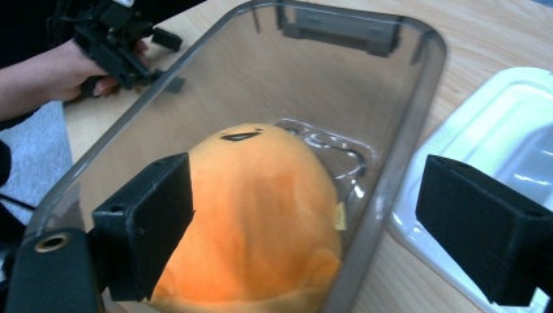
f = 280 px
How far from the camera would you say the white lid near (515, 118) is, in centimeters? 27.7 cm
what is distance of point (63, 240) to the camera
In centimeters, please. 6.1 cm
Depth ordering question: the orange plush toy near (261, 215) in front of point (539, 64) relative to the camera? Yes or no? yes
Point (300, 98) is how far from the camera, in centimeters? 33.7 cm
